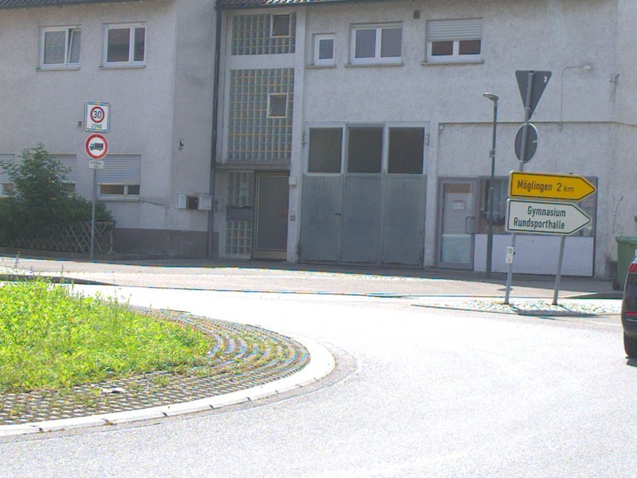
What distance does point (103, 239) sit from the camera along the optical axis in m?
43.6

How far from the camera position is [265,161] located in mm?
45463

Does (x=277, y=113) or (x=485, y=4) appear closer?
(x=485, y=4)

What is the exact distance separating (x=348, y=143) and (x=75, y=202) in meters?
6.81

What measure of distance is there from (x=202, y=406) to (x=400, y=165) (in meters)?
31.6

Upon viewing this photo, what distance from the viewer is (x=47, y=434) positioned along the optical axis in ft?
34.8

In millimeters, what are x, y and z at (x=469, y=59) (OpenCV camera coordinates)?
(3409, -4049, 42380)

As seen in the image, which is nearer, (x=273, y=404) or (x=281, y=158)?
(x=273, y=404)

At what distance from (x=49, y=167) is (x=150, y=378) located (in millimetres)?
31725

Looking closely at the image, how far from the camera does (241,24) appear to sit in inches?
1804

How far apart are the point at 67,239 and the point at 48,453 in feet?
113

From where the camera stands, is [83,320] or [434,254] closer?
[83,320]

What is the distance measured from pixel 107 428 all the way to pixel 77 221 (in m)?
33.5

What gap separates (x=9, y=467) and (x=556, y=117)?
32.2 meters

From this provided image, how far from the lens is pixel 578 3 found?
40.7 metres

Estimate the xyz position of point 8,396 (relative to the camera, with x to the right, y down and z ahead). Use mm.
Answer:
(-1941, 980, 11667)

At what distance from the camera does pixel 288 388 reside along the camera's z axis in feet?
42.8

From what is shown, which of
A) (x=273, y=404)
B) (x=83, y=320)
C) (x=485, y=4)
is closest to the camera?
(x=273, y=404)

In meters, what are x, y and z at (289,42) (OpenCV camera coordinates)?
(-0.70, -4.72, 45.29)

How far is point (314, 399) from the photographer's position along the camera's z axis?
502 inches

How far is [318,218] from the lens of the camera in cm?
4462

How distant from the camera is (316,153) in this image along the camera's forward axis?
146 feet

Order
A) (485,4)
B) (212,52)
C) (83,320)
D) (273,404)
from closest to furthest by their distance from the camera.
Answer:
(273,404), (83,320), (485,4), (212,52)
